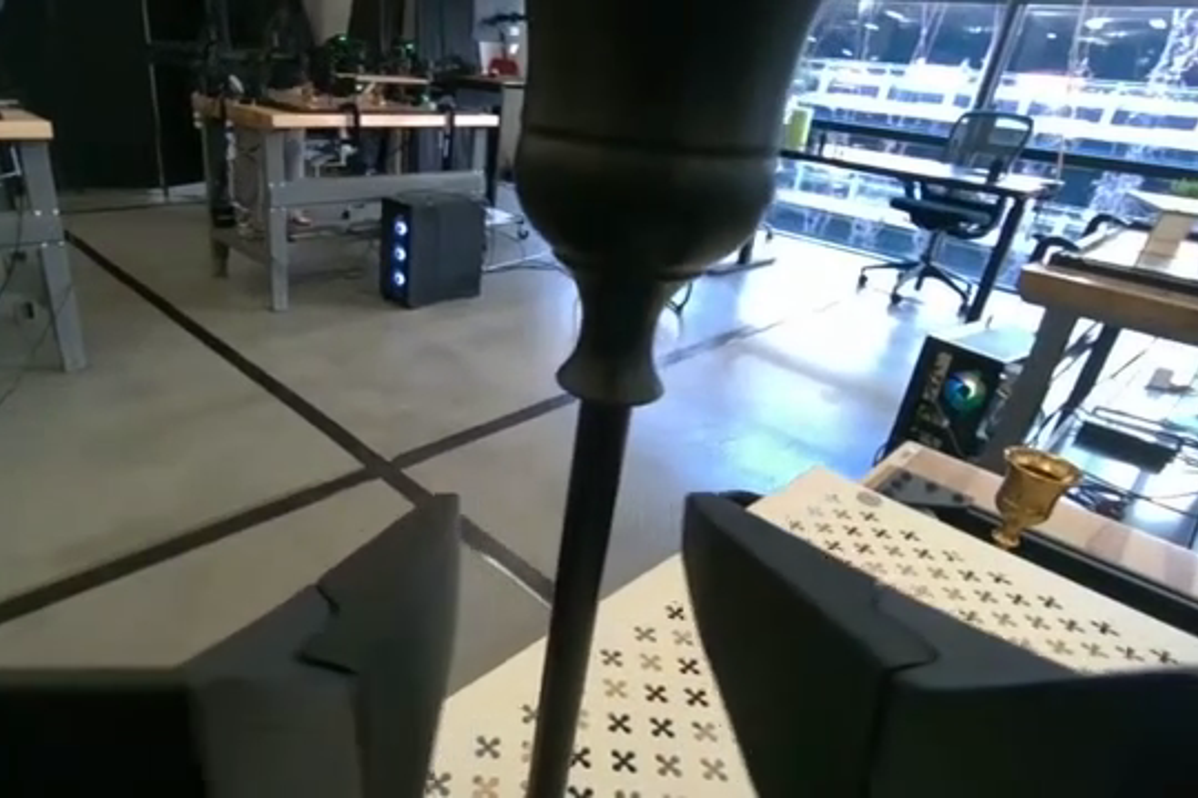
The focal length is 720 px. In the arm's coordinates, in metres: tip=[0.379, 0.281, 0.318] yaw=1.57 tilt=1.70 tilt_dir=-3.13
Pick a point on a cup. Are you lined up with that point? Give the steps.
Cup: pixel (1028, 490)
Spot straight below the gripper: (558, 688)
Error right in the picture ~ 0.249 m
Error up in the picture ~ 0.229 m
Picture right, in the arm's axes = (cos(yaw), sin(yaw)) = (cos(1.57), sin(1.57)) = (0.001, 1.000)
Picture up, in the arm's axes = (-sin(yaw), cos(yaw)) = (-1.000, 0.001)
Move = error right * picture right + error up * picture up = 0.249 * (0.001, 1.000) + 0.229 * (-1.000, 0.001) = (-0.229, 0.249) m
Target = tip + move = (0.379, 0.281) + (-0.229, 0.249) = (0.150, 0.530) m
Distance to move = sqrt((-0.229)**2 + 0.249**2) = 0.338 m
Lined up (within 0.02 m)? 0.338 >= 0.02, so no
